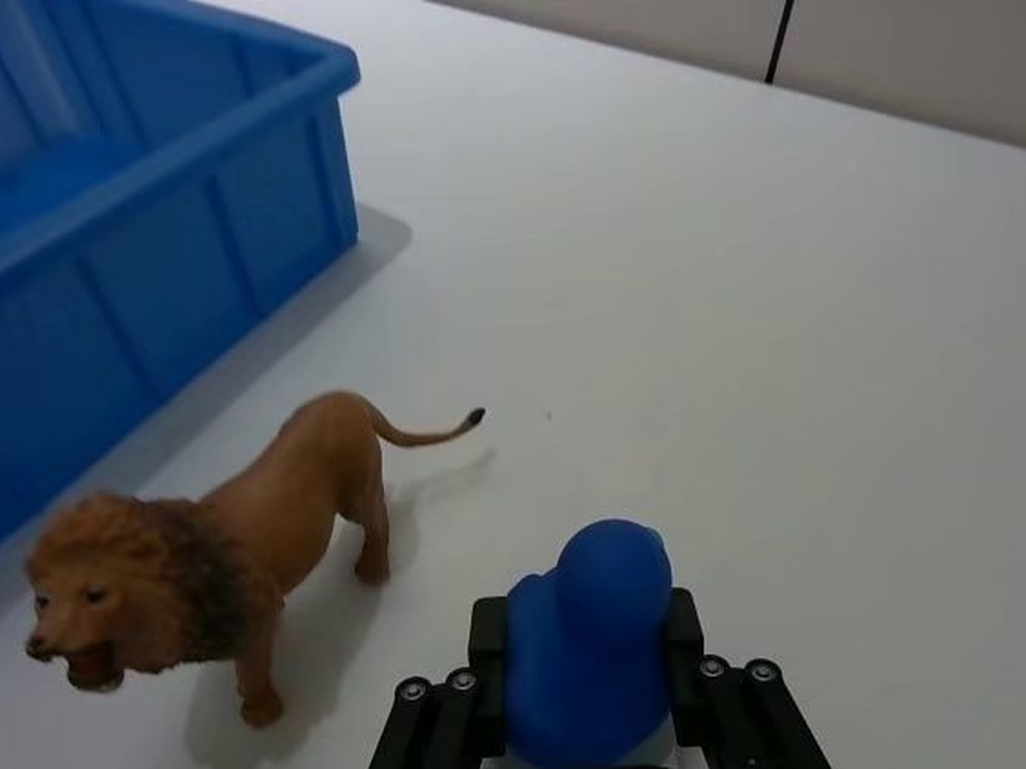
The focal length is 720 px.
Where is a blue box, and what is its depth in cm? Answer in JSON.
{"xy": [150, 217], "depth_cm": 19.5}
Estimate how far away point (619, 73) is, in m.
0.406
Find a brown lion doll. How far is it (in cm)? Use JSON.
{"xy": [204, 569], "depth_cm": 13.2}
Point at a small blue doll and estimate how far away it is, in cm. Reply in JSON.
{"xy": [593, 628], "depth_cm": 15.0}
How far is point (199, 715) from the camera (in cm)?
17.0
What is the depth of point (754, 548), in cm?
20.9
